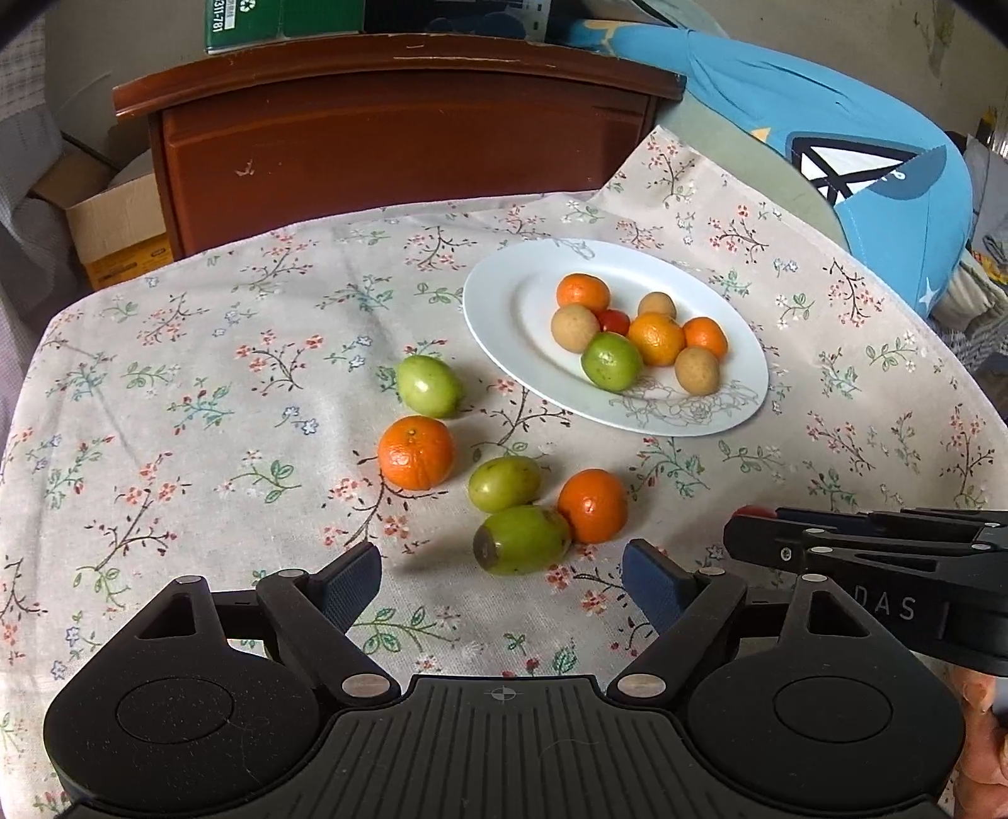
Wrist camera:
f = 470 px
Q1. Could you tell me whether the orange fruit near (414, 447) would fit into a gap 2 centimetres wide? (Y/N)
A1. N.

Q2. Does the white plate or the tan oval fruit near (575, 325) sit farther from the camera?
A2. The white plate.

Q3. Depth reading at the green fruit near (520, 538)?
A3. Around 16.7 centimetres.

